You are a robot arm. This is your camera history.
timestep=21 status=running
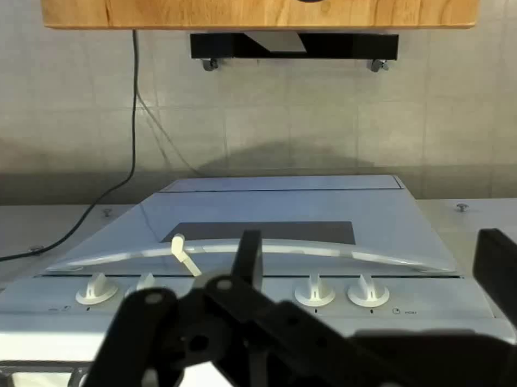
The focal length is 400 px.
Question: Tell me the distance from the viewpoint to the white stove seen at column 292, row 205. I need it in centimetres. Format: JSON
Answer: {"result_cm": 99.9}

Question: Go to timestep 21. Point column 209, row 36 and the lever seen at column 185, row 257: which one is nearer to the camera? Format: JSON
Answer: {"result": "lever seen at column 185, row 257"}

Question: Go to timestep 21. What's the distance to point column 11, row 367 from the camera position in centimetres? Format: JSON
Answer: {"result_cm": 58.6}

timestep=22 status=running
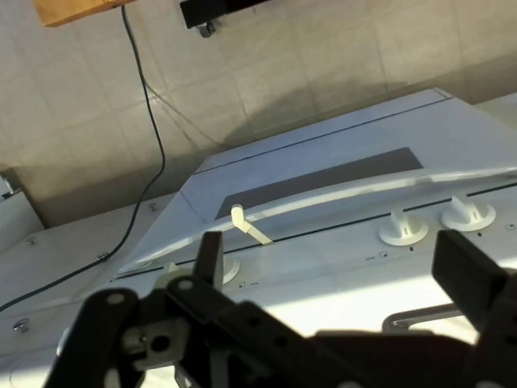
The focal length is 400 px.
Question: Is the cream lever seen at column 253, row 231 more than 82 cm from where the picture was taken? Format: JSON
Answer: {"result": false}

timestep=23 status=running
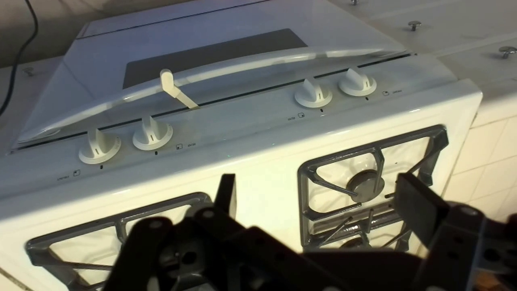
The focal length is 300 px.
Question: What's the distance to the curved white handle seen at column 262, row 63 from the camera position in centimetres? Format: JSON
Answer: {"result_cm": 49.5}

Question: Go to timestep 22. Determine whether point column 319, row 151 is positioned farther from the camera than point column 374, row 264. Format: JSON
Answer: {"result": true}

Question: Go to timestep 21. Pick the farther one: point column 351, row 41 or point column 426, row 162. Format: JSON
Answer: {"result": "point column 426, row 162"}

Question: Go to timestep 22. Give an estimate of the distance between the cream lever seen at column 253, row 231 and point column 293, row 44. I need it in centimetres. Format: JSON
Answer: {"result_cm": 85.0}

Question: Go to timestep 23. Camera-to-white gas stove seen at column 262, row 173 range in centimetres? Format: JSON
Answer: {"result_cm": 43.8}

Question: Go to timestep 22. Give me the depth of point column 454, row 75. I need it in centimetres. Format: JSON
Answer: {"result_cm": 120.6}

